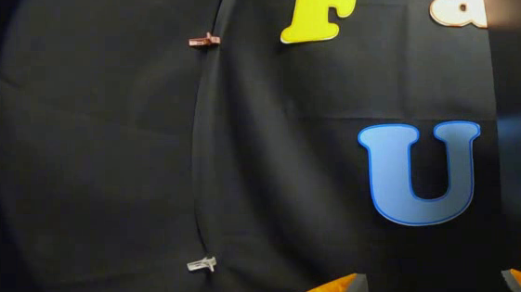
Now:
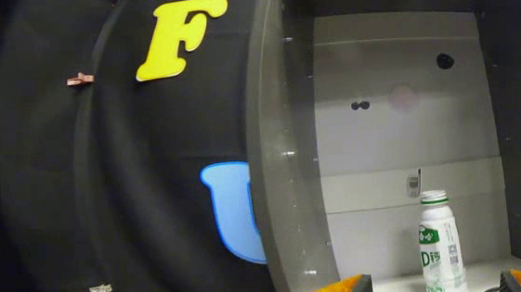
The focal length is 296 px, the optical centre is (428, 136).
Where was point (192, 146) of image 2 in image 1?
[349, 108]
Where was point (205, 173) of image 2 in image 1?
[363, 135]
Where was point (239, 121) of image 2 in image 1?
[400, 87]
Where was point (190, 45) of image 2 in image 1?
[343, 12]
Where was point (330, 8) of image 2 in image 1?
out of view
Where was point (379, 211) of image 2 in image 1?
out of view
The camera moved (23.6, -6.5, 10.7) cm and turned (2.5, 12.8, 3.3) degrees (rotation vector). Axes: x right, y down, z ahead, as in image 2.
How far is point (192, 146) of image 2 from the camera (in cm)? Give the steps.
Same point in image 1: (349, 108)
Lens distortion: too large to triangulate
Depth by eye ≈ 60.2 cm
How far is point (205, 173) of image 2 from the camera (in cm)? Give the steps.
Same point in image 1: (363, 135)
Lens distortion: too large to triangulate
Depth by eye ≈ 60.2 cm
